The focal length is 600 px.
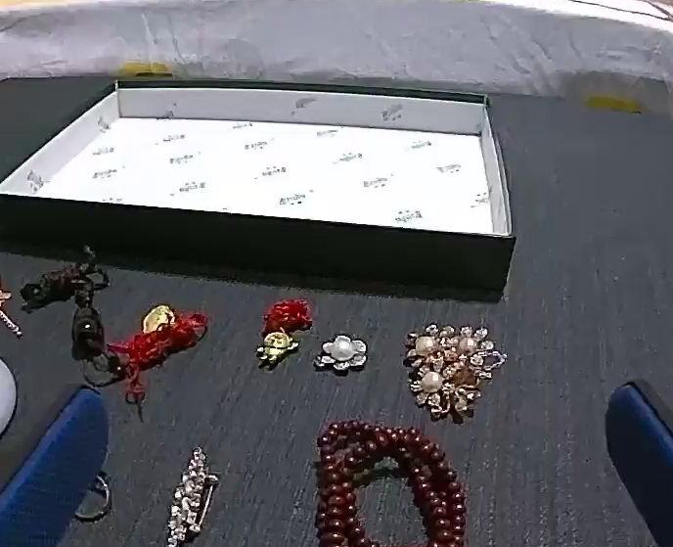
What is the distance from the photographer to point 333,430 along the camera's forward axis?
22.9 centimetres

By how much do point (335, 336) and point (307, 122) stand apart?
26.0 cm

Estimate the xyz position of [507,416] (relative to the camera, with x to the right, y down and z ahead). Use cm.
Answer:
(7.2, 6.2, 24.6)

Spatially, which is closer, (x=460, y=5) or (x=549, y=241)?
(x=549, y=241)

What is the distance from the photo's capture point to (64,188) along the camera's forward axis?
0.403 m

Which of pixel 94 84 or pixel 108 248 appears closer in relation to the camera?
pixel 108 248

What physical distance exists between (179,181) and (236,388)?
0.653 feet

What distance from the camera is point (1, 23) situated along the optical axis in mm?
723

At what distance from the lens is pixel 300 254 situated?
0.316 meters

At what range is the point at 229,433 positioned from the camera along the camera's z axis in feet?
0.788

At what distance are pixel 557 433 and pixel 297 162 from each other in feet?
0.893

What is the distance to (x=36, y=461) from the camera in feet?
0.273

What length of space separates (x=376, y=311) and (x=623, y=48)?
503 mm

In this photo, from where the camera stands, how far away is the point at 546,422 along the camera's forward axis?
24.2 centimetres

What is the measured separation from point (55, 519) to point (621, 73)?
2.277 feet

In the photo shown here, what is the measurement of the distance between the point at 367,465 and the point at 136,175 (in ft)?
0.946

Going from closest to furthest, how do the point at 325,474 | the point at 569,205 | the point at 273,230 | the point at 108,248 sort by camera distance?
the point at 325,474, the point at 273,230, the point at 108,248, the point at 569,205

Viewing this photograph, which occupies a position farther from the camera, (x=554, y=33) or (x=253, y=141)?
(x=554, y=33)

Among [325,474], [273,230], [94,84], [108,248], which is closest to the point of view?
[325,474]

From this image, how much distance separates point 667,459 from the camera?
0.266 feet

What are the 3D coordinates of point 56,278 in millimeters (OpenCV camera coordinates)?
(-152, 5, 303)

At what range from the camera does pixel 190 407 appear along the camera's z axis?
25.0 cm

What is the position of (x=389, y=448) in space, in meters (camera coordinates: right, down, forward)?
(0.020, 0.067, 0.224)
